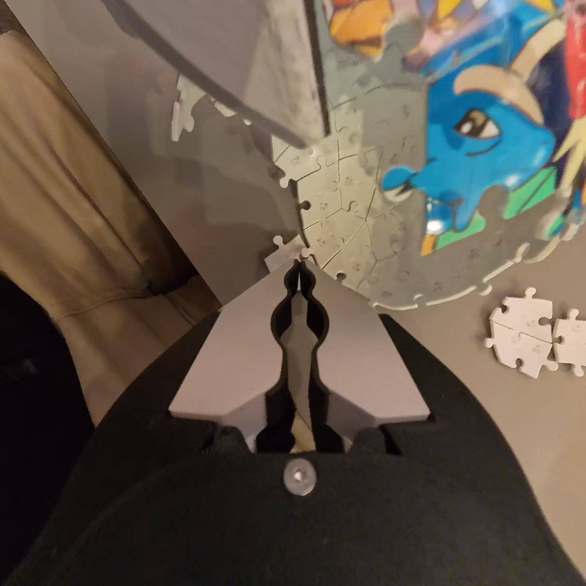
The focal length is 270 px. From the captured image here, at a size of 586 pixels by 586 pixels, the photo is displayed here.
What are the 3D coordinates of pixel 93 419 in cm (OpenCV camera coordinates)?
(-10.8, 6.9, 15.3)

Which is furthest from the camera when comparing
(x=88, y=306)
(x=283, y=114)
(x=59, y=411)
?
(x=88, y=306)

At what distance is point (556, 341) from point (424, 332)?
84 mm

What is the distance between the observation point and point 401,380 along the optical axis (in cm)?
7.2

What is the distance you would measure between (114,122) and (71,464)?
0.611 ft

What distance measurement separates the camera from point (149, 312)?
19.6 centimetres

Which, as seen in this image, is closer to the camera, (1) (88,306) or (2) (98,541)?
(2) (98,541)

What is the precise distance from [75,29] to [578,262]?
0.34 metres

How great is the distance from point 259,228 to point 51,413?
137 mm

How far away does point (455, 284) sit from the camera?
85 millimetres

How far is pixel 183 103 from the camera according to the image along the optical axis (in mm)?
162

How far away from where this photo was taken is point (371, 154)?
0.442 ft

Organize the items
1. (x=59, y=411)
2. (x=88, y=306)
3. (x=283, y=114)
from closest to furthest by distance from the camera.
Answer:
(x=283, y=114)
(x=59, y=411)
(x=88, y=306)

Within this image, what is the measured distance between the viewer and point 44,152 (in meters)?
0.18

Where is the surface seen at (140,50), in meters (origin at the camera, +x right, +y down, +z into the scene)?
(-0.091, -0.146, 0.165)

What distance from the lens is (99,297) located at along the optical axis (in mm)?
174

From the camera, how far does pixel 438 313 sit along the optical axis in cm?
16.4

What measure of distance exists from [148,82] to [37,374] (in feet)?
0.56

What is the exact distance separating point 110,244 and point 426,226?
0.21m

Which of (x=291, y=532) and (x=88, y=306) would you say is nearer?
(x=291, y=532)

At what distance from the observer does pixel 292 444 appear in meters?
0.16

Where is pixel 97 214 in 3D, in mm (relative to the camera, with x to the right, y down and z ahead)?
(-133, -54, 191)
